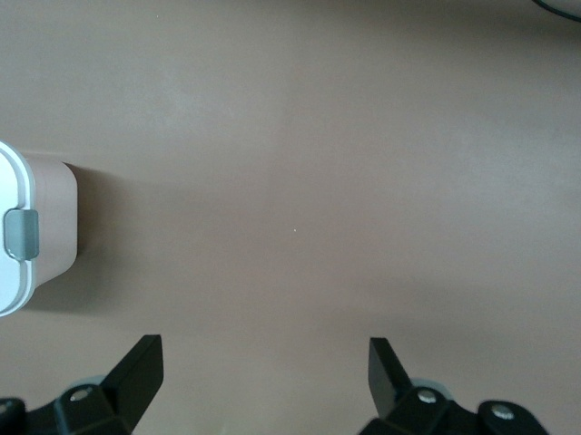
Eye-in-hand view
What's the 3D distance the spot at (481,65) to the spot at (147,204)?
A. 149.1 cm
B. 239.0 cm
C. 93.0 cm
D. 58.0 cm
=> D
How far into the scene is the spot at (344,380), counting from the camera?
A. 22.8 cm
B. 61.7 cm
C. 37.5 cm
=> B
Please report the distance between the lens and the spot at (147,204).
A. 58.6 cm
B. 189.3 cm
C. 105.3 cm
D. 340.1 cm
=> A
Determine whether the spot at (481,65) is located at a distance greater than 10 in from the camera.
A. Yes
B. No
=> A
